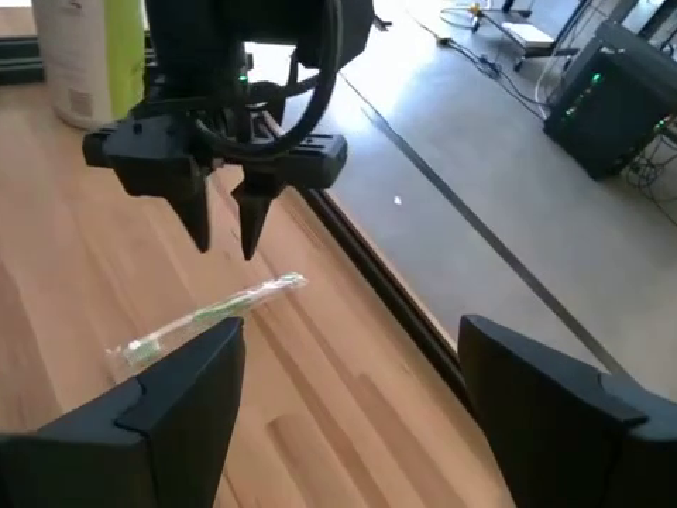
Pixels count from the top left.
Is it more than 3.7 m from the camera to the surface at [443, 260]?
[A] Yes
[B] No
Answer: [B]
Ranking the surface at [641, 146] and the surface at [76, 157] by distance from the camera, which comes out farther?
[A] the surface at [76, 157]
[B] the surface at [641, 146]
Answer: [B]
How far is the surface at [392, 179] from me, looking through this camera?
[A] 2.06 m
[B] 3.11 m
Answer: [A]
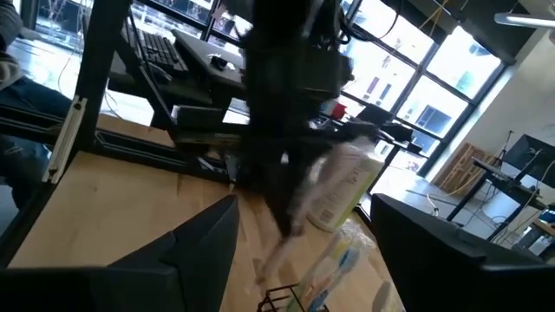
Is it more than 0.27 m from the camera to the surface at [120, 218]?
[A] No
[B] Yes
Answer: [B]
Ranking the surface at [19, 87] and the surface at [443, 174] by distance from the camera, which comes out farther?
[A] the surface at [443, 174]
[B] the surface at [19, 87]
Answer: [A]
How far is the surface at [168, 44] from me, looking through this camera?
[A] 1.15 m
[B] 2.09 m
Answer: [A]
